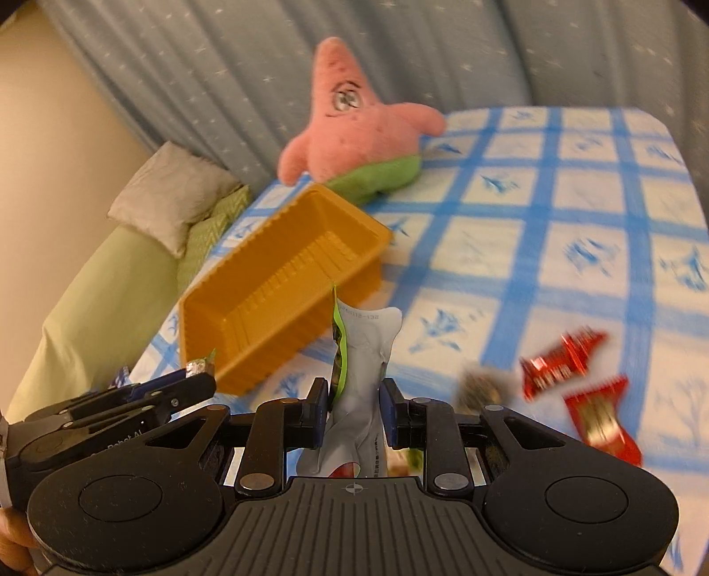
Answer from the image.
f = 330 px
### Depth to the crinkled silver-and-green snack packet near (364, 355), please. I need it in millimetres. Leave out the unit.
133

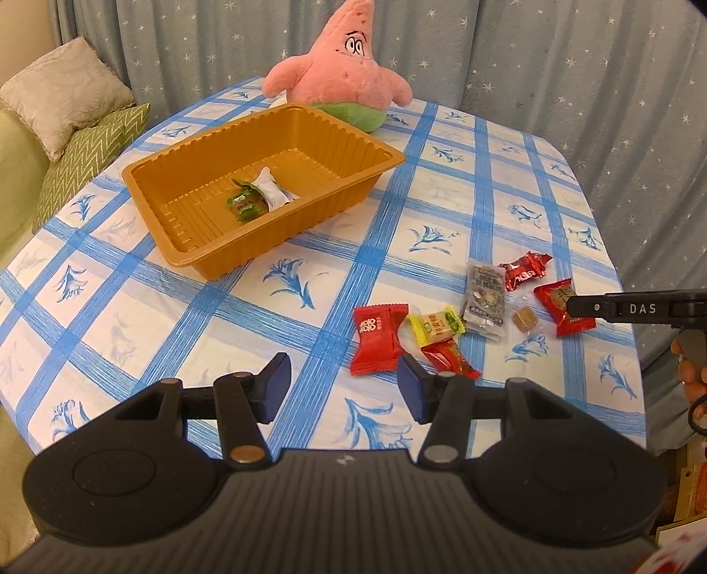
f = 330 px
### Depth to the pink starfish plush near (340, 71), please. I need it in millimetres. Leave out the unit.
409

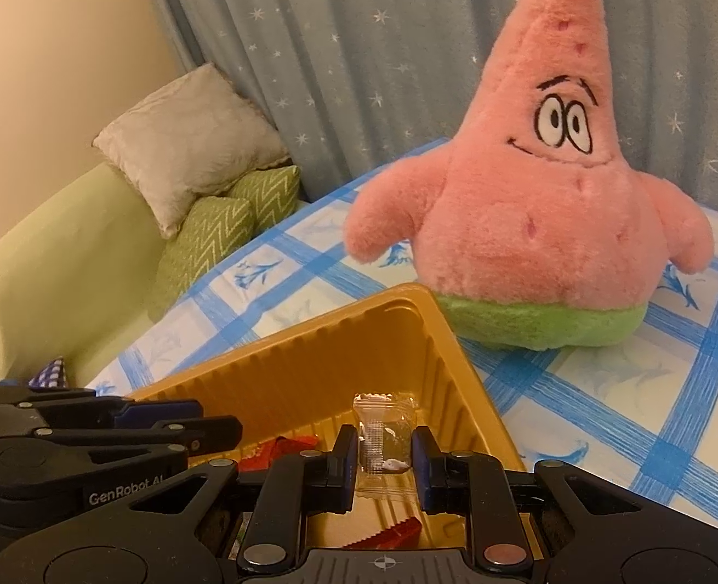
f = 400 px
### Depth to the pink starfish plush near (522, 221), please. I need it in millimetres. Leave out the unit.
190

